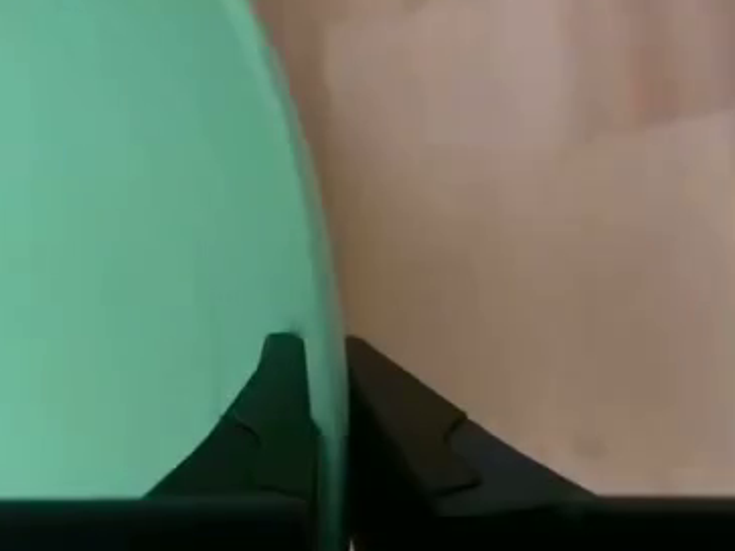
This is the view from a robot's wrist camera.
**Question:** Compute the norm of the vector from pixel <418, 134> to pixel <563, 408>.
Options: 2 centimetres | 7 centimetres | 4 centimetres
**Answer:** 7 centimetres

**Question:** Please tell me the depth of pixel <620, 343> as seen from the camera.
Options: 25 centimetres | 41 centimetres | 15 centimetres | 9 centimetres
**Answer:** 15 centimetres

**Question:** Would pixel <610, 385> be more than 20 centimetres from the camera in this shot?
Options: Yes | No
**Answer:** No

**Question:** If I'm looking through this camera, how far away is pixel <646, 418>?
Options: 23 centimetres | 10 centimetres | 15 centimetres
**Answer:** 15 centimetres

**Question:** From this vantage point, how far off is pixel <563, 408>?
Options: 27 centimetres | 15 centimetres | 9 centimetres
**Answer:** 15 centimetres

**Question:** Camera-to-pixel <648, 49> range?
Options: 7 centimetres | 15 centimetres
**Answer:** 15 centimetres

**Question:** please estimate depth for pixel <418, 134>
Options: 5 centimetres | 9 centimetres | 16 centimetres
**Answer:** 16 centimetres

